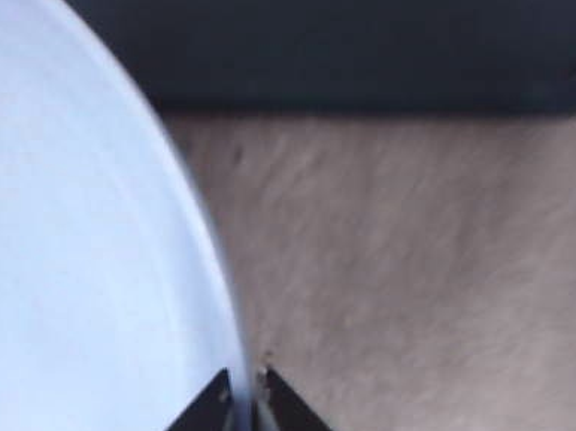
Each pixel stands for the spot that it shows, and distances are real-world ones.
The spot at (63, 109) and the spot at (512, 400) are 18.3 cm apart.
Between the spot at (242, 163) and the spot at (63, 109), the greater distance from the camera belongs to the spot at (242, 163).
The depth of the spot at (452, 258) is 25.6 cm.
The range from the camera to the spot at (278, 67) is 28.5 cm.
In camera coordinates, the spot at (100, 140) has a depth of 14.3 cm.
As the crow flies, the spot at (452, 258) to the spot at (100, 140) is 15.5 cm.
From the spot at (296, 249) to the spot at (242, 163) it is 4.5 cm.
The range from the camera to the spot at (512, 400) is 24.1 cm.
